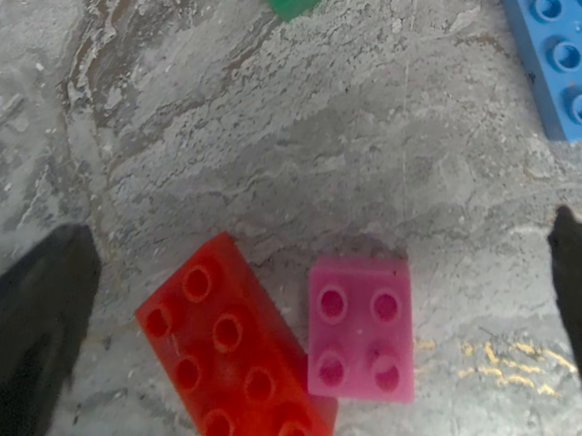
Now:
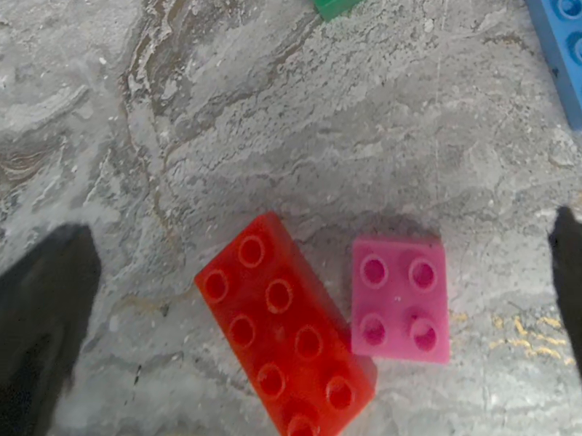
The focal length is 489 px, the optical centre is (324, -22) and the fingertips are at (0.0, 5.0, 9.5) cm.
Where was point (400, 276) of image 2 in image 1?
[360, 308]
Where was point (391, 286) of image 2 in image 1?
[351, 320]
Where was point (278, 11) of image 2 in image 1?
[233, 11]
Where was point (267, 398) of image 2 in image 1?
out of view
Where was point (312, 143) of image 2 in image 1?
[269, 156]
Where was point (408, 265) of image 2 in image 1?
[370, 296]
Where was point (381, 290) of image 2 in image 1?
[339, 325]
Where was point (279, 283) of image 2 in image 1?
[228, 319]
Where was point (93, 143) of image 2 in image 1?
[28, 159]
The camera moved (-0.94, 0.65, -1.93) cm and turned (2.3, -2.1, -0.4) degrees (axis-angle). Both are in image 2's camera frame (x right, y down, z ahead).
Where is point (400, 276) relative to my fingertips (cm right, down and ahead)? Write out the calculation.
Match in image 1: (360, 308)
Lens distortion: small
Corrected for the turn = (360, 308) rotated by (-2.3, 2.1, 0.4) degrees = (377, 339)
Parallax in y = 339 - 276 = 63 px
Pixels from centre = 339 - (-22) = 361 px
Depth = (focal length * move down - pixels from centre * move ahead) / parallax = (489 * 0.65 - 361 * (-1.93)) / 63 = (317.85 - (-696.73)) / 63 = 1014.58 / 63 = 16.1 cm
Right of the camera ~ 2.5 cm
Down from the camera ~ 9.2 cm
Offset = (right, down, depth) - fingertips = (2.5, 9.2, 16.1) - (0.0, 5.0, 9.5) = (2.5, 4.2, 6.6) cm
Would closing now pinch that exact spot? no
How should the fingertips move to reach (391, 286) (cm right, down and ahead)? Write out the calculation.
Match in image 1: (351, 320)
Lens distortion: small
Corrected for the turn = (351, 320) rotated by (-2.3, 2.1, 0.4) degrees = (368, 351)
Parallax in y = 351 - 286 = 65 px
Pixels from centre = 351 - (-22) = 373 px
Depth = (focal length * move down - pixels from centre * move ahead) / parallax = (489 * 0.65 - 373 * (-1.93)) / 65 = (317.85 - (-719.89)) / 65 = 1037.74 / 65 = 16.0 cm
Right of the camera ~ 2.2 cm
Down from the camera ~ 9.5 cm
Offset = (right, down, depth) - fingertips = (2.2, 9.5, 16.0) - (0.0, 5.0, 9.5) = (2.2, 4.5, 6.5) cm
Would closing now pinch that exact spot? no
